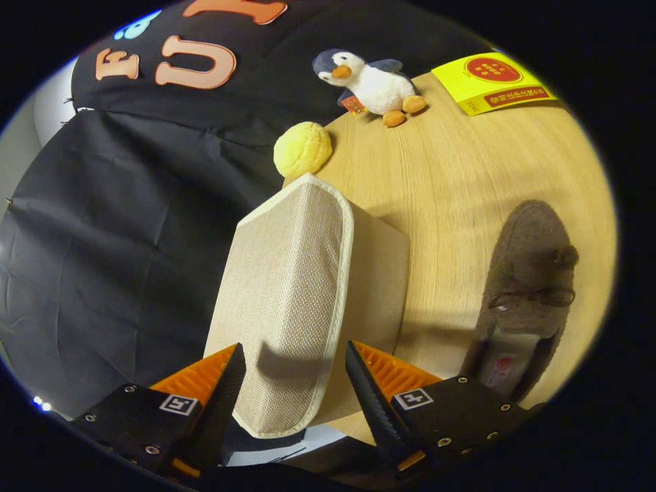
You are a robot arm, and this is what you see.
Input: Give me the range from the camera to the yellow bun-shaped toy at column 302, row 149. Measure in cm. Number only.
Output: 52.4
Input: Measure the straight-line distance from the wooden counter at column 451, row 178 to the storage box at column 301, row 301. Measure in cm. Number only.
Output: 28.6
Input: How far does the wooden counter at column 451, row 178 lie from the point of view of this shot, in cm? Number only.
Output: 28.0
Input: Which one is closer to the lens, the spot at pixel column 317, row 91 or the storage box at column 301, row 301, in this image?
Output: storage box at column 301, row 301
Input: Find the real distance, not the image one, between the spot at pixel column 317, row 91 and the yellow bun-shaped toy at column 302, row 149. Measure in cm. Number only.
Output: 36.3
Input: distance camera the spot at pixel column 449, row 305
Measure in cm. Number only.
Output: 22.9
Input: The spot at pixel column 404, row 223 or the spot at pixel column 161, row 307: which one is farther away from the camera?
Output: spot at pixel column 161, row 307
